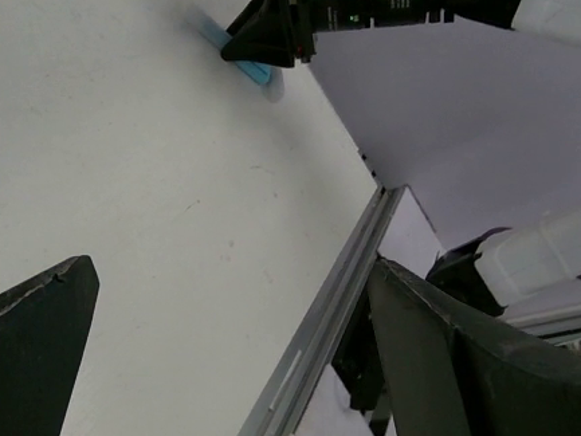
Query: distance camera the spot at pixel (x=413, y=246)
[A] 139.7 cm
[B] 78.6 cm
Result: [B]
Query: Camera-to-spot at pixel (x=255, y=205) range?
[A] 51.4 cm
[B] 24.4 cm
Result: [A]
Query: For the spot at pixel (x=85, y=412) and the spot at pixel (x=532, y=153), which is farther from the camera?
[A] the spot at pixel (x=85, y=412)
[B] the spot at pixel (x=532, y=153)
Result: [B]
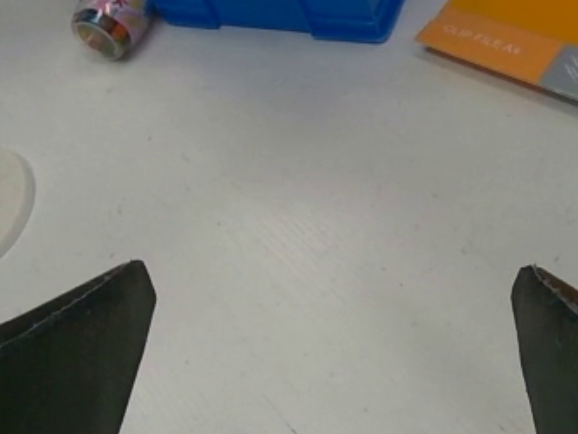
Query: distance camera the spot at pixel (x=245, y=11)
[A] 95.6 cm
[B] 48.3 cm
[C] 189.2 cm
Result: [B]
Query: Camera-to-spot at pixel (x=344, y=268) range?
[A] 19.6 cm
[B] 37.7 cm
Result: [B]
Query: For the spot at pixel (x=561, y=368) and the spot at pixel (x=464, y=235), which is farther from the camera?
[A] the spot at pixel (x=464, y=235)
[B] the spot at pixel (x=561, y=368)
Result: [A]
